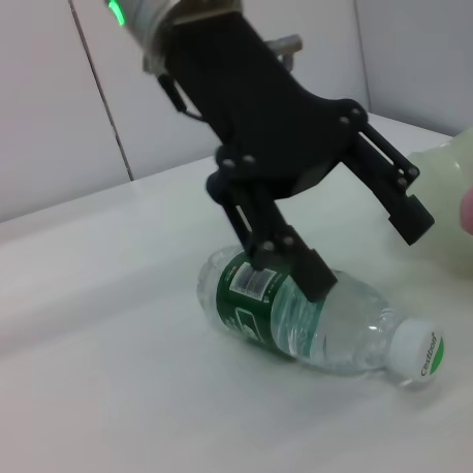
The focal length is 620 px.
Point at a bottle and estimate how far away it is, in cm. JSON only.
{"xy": [350, 333], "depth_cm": 35.8}
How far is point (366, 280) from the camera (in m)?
0.482
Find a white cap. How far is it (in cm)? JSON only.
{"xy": [416, 348], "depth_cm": 33.0}
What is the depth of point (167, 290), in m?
0.532
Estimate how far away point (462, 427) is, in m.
0.329
